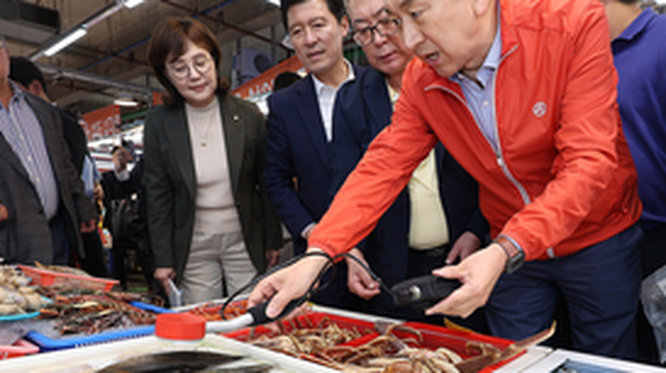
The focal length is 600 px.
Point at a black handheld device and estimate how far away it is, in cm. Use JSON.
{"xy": [423, 291], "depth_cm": 101.0}
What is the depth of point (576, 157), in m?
1.157
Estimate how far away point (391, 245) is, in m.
1.937
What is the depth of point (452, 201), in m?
1.846
